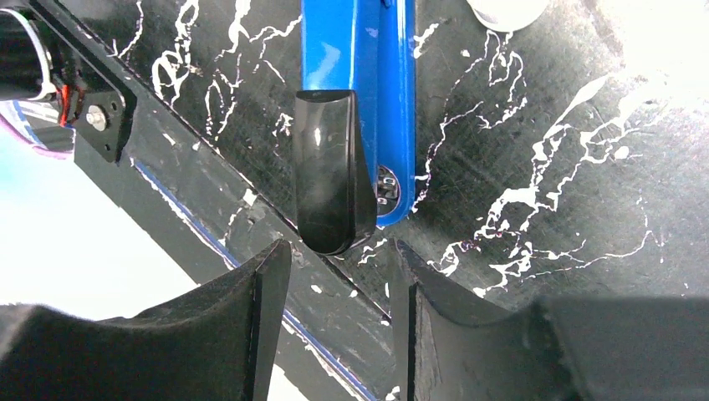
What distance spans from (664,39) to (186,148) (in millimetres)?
262

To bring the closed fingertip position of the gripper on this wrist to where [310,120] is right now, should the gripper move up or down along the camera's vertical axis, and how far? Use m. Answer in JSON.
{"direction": "up", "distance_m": 0.047}

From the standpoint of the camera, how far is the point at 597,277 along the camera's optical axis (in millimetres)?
158

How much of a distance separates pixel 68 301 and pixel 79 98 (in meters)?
0.313

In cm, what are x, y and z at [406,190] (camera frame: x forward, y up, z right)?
(17.7, 0.7, 2.5)

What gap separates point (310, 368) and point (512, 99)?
228mm

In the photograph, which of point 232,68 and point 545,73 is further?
point 232,68

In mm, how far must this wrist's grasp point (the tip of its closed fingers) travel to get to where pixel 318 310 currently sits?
116

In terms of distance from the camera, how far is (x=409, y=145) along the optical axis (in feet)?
0.554

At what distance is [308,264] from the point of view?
0.239 m

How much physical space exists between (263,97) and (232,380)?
6.46 inches

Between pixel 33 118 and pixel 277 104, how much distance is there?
0.292m

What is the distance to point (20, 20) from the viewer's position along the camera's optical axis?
0.260 m

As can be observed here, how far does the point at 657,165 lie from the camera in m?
0.134

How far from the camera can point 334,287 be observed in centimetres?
23.5

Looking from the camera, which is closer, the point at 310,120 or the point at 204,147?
the point at 310,120

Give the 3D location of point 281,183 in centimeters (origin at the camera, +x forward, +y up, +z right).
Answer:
(22.2, 1.3, -4.5)

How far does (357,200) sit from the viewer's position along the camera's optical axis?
133 mm

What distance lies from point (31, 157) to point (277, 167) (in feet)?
1.067

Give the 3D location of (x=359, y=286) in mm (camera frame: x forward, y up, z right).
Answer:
(222, -51, 2)

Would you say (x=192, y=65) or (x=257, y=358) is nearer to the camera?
(x=257, y=358)

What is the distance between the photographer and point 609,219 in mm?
148

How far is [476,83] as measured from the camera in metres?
0.153

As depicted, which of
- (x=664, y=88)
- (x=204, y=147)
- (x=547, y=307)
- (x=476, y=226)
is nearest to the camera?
(x=547, y=307)

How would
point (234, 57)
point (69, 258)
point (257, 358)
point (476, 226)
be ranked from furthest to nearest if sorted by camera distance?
point (69, 258)
point (234, 57)
point (476, 226)
point (257, 358)

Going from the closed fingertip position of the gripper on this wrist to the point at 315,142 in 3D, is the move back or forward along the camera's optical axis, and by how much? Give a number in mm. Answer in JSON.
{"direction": "back", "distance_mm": 22}

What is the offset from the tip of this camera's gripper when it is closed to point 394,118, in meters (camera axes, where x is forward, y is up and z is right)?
(0.015, 0.057, 0.026)
